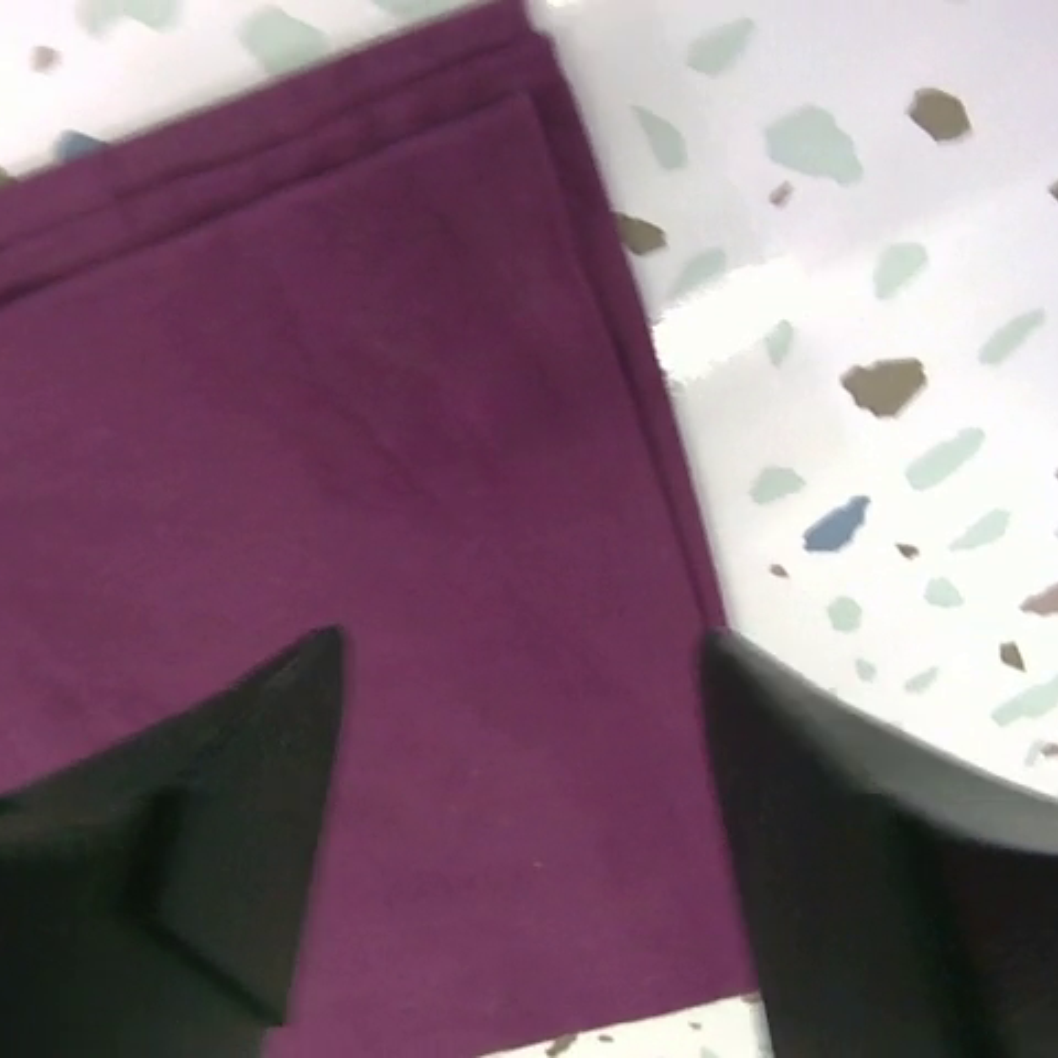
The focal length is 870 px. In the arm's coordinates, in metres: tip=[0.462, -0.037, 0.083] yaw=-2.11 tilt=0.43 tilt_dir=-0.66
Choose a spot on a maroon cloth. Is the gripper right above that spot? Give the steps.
Maroon cloth: at (287, 364)
Spot straight below the gripper: (507, 489)
Offset right in the image ≈ -0.050 m
Offset up in the image ≈ 0.032 m
Image right, in the arm's axes = (cos(yaw), sin(yaw)) = (cos(-2.11), sin(-2.11)) = (-0.513, -0.858)
Image up, in the arm's axes = (-sin(yaw), cos(yaw)) = (0.858, -0.513)
Move = offset right · image right + offset up · image up = -0.050 · (-0.513, -0.858) + 0.032 · (0.858, -0.513) = (0.053, 0.026) m
Target = tip + move = (0.462, -0.037) + (0.053, 0.026) = (0.515, -0.011) m
Length of the move = √(0.053² + 0.026²) = 0.059 m
Lined up (within 0.02 m)? 0.059 ≥ 0.02, so no
